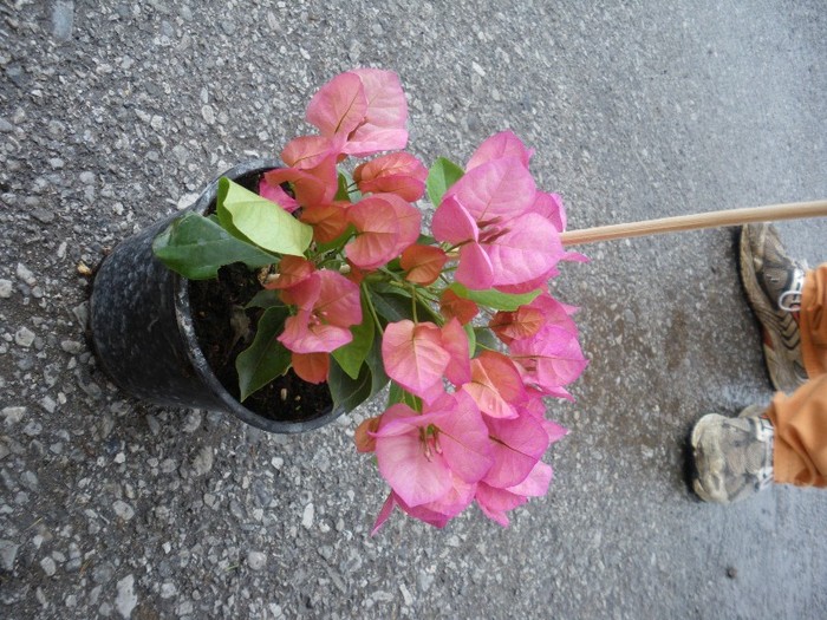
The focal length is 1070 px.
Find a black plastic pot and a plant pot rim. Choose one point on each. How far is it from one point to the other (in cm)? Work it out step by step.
Black plastic pot: at (165, 325), depth ≈ 70.2 cm
Plant pot rim: at (196, 345), depth ≈ 68.7 cm
Difference in the image plane ≈ 2.6 cm
Depth difference = 70.2 - 68.7 = 1.5 cm
Straight-line distance = √(difference in the image plane² + depth difference²) = √(2.6² + 1.5²) = 3.0 cm
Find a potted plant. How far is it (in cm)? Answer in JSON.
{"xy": [364, 302], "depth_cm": 67.0}
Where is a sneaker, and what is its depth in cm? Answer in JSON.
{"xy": [774, 302], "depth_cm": 155.7}
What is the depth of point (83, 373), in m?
0.812
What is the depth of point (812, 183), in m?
1.904
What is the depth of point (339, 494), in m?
0.985
